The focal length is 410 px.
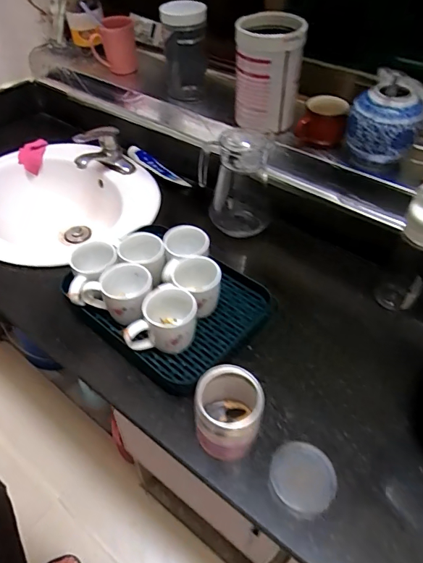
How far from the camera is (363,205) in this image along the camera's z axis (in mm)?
763

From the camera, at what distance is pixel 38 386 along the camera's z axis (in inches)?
54.00

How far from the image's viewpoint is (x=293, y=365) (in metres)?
0.664

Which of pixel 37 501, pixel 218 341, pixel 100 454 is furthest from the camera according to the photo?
pixel 100 454

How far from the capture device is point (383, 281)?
77.5cm

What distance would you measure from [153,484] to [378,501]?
2.655ft

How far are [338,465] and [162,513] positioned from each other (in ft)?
2.491

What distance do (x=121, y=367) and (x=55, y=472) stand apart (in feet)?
2.379

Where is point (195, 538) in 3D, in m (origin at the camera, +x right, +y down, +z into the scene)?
(-0.044, 0.689, 1.085)

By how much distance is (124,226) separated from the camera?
104.2 centimetres

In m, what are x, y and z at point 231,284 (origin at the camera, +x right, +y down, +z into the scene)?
(0.037, 0.006, 0.747)

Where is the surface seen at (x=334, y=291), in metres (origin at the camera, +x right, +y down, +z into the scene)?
(0.256, 0.022, 0.846)

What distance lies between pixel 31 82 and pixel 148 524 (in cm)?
128.4

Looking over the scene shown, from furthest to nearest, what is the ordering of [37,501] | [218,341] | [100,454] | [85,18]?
[100,454] > [37,501] > [85,18] > [218,341]

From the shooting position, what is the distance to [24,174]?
1.049 metres

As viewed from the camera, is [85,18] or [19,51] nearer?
[85,18]

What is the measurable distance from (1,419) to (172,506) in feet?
1.975

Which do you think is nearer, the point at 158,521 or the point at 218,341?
the point at 218,341

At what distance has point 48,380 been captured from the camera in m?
1.394

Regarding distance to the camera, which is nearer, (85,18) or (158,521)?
(85,18)

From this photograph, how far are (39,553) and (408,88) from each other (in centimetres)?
130.0

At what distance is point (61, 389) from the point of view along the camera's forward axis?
1374mm

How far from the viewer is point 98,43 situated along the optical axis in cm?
101.0
